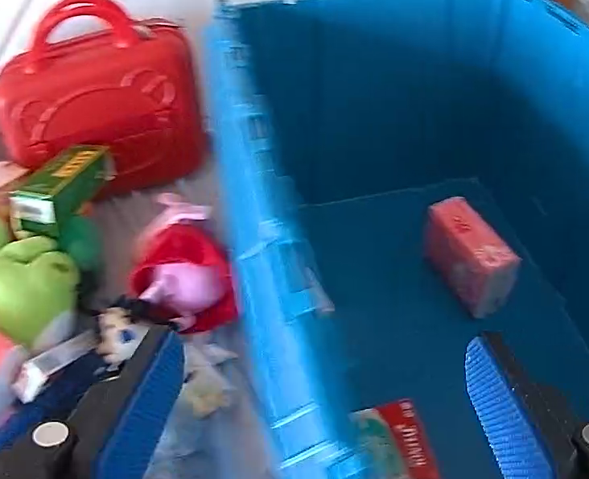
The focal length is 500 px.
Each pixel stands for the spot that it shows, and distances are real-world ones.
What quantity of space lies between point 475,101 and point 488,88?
0.027 meters

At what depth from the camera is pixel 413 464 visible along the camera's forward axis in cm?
41.0

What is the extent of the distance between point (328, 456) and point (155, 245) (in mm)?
376

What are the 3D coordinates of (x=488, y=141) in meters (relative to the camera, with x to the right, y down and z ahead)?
(0.279, -0.139, 0.665)

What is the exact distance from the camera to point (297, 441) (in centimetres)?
18.0

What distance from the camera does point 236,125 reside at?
1.044ft

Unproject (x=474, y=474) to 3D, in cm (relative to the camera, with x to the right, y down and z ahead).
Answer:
(16.7, 22.6, 41.0)

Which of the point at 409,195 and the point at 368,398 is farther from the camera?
the point at 409,195

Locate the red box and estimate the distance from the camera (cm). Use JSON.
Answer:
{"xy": [471, 258], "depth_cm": 50.2}

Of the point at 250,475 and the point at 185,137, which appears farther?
the point at 185,137

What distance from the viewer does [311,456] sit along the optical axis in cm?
16.9

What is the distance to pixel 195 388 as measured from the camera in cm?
45.9

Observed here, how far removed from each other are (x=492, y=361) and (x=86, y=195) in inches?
22.37

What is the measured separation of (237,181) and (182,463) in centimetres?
24.5

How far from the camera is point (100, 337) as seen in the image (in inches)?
18.54

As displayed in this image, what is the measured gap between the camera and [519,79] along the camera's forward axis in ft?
1.859

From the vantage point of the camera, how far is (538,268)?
1.905 ft

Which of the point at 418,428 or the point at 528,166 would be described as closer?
the point at 418,428

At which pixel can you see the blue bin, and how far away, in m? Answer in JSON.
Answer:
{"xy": [258, 274], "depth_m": 0.239}
